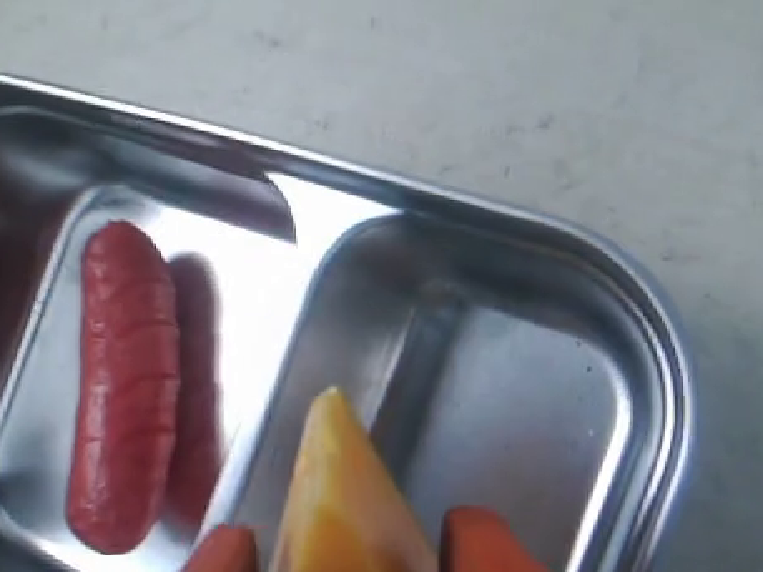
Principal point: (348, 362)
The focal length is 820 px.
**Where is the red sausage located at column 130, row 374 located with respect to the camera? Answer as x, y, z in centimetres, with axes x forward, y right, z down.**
(23.5, -6.3, 0.4)

